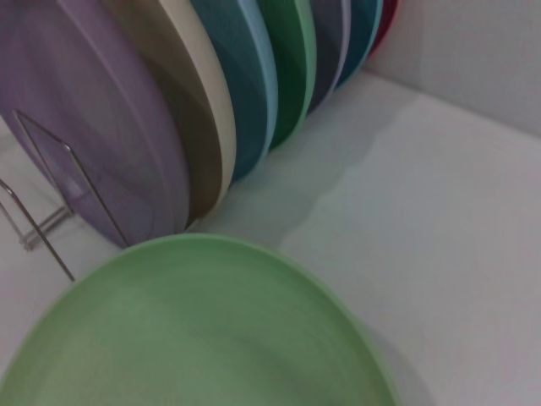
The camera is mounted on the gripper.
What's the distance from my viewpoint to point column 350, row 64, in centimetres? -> 34.7 centimetres
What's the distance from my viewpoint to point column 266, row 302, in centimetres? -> 23.8 centimetres
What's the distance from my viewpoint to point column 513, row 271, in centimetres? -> 30.2 centimetres
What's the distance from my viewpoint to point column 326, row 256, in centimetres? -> 32.2 centimetres
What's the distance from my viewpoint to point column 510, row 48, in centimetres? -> 34.3 centimetres
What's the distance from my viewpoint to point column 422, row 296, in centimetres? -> 29.8 centimetres
